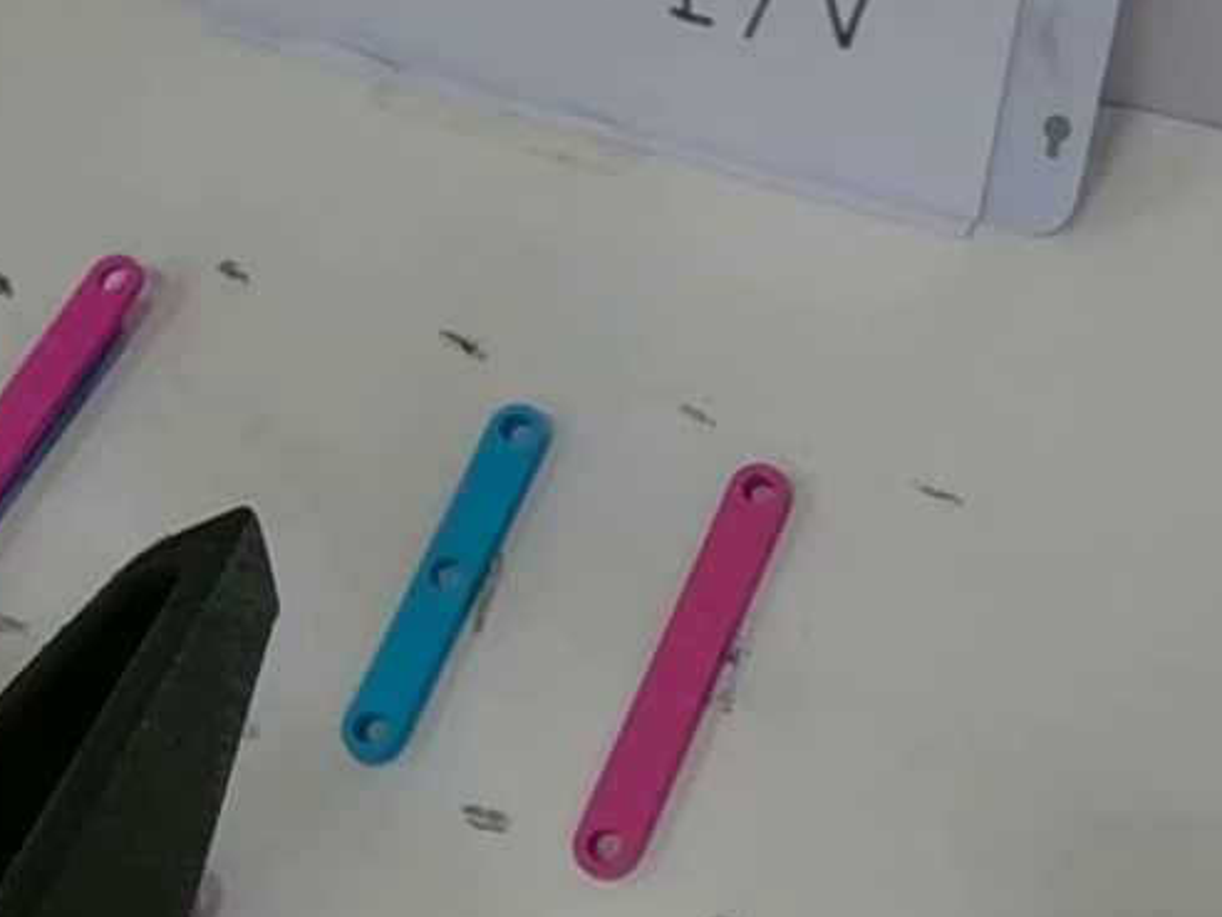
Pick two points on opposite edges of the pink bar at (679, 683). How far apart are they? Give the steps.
Physical size ≈ 12.8 cm
Edges: (595, 876), (774, 468)
Size in the image = √((774 - 595)² + (876 - 468)²) = 446 px
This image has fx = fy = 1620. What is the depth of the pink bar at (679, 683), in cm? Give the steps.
Depth = focal length · physical size / size in the image = 1620 · 12.8 / 446 = 46.5 cm
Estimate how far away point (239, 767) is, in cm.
46.0
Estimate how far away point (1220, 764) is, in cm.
42.5
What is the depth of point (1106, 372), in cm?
47.9
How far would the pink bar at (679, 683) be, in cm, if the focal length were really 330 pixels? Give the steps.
Depth = focal length · physical size / size in the image = 330 · 12.8 / 446 = 9.5 cm
